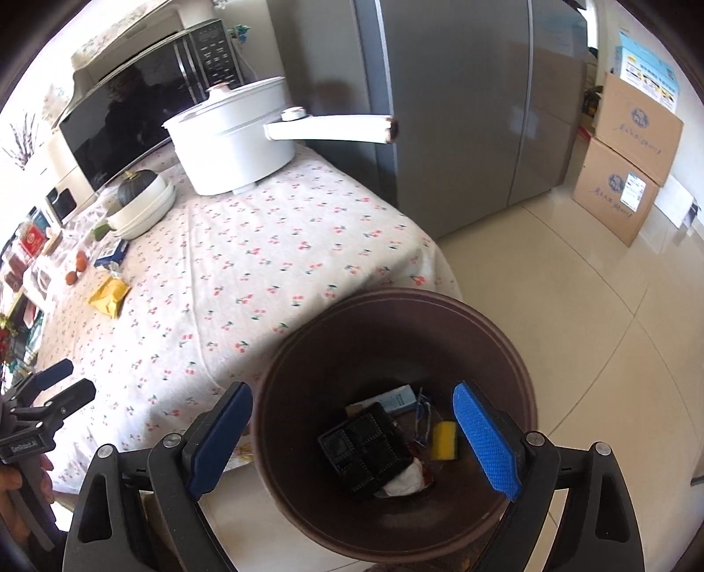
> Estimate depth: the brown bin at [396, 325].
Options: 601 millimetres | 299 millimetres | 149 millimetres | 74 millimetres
299 millimetres
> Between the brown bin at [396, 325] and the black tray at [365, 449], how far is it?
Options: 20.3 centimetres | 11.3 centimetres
20.3 centimetres
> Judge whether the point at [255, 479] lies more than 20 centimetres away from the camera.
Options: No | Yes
Yes
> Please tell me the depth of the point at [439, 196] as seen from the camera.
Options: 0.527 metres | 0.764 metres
0.527 metres
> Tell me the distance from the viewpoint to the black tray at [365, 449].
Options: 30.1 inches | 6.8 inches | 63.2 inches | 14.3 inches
14.3 inches
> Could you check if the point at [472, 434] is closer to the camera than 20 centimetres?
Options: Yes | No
Yes
